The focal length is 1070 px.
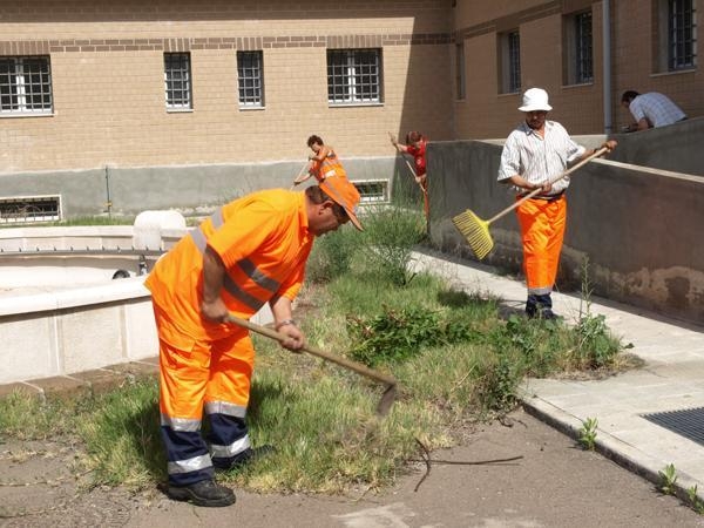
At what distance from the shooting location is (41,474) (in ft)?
17.7

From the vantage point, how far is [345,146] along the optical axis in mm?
22234

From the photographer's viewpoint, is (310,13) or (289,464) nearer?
(289,464)

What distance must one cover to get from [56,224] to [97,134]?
229 centimetres

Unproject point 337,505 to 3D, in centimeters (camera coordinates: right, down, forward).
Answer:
(-7, 110, 490)

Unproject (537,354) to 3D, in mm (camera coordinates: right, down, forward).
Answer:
(1218, 596, 7012)

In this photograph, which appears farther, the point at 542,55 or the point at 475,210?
the point at 542,55

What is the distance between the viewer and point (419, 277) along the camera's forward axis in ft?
34.0

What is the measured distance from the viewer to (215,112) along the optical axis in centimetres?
2155

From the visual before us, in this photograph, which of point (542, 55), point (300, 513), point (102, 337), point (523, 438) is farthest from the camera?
point (542, 55)

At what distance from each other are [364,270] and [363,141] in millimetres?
12071

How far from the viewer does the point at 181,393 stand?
482cm

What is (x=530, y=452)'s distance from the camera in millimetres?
5633

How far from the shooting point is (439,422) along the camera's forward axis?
6012mm

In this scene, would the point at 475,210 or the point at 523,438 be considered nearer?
the point at 523,438

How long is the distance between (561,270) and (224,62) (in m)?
12.7

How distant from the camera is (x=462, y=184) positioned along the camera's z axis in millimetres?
12945

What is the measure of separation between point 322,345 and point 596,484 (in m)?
3.08

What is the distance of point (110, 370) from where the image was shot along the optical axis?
6906mm

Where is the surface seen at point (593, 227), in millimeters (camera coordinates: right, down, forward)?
(2249, -345, 9984)

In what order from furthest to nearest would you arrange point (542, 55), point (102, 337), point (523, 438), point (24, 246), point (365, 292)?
point (542, 55) → point (24, 246) → point (365, 292) → point (102, 337) → point (523, 438)

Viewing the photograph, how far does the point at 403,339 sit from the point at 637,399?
1.77m

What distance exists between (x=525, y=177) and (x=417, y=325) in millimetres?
1752
